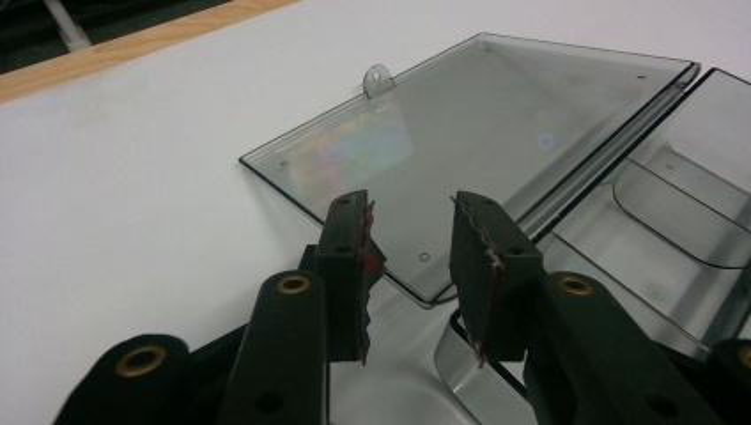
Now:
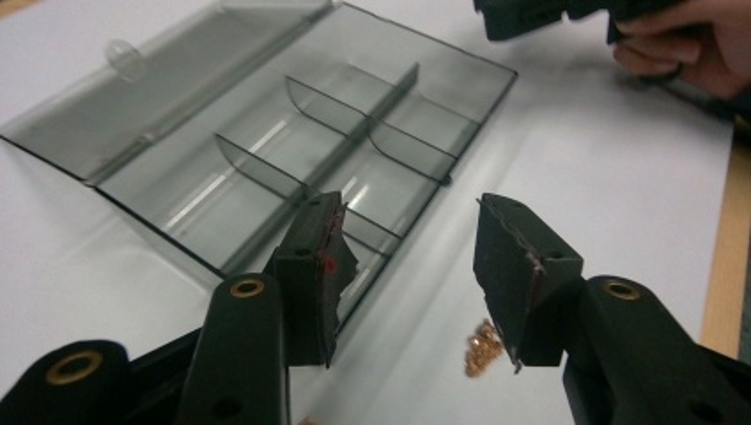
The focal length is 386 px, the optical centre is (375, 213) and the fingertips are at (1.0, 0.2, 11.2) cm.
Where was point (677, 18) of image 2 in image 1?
out of view
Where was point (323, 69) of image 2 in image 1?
[650, 151]
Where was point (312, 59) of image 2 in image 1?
[653, 138]
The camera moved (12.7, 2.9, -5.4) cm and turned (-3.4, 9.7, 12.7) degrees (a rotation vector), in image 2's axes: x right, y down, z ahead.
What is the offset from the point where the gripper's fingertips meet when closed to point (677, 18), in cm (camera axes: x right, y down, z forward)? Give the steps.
In image 1: out of view, so can't triangulate
Depth ≈ 20.8 cm
Right of the camera ≈ 16.4 cm
Down from the camera ≈ -10.6 cm
From the fingertips = (right, down, depth) - fingertips = (16.4, -10.6, 20.8) - (1.0, 0.2, 11.2) = (15.4, -10.8, 9.6) cm
Between the fingers? no
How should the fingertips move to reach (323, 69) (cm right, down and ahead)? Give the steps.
In image 1: (650, 151)
Lens distortion: small
With the camera's turn undone = (650, 151) rotated by (3.4, -9.7, -12.7) degrees = (545, 87)
Disparity in x = 545 - 323 = 222 px
Pixels from centre = 545 - 375 = 170 px
Depth = (focal length × move right - pixels from centre × move ahead) / disparity = (386 × 12.7 - 170 × (-5.4)) / 222 = (4902.2 - (-918)) / 222 = 5820.2 / 222 = 26.2 cm
Right of the camera = (x - centre x) × depth / focal length = (323 - 375) × 26.2 / 386 = -3.5 cm
Down from the camera = (y - centre y) × depth / focal length = (69 - 213) × 26.2 / 386 = -9.8 cm
From the fingertips = (right, down, depth) - fingertips = (-3.5, -9.8, 26.2) - (1.0, 0.2, 11.2) = (-4.5, -10.0, 15.0) cm
Between the fingers? no
